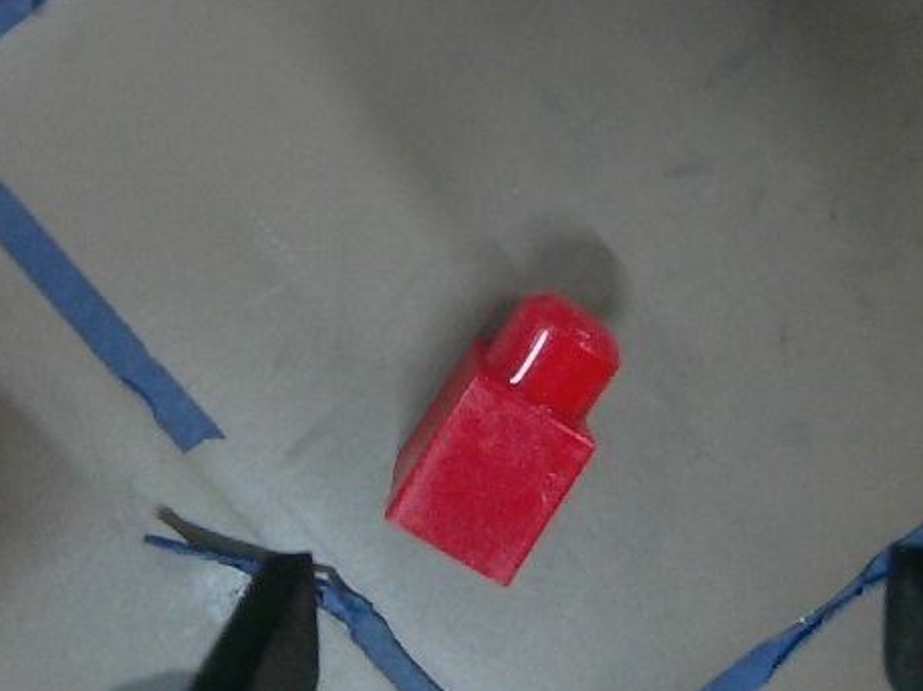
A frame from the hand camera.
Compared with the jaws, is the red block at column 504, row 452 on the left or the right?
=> left
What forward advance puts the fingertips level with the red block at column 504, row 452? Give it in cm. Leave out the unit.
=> 3.7
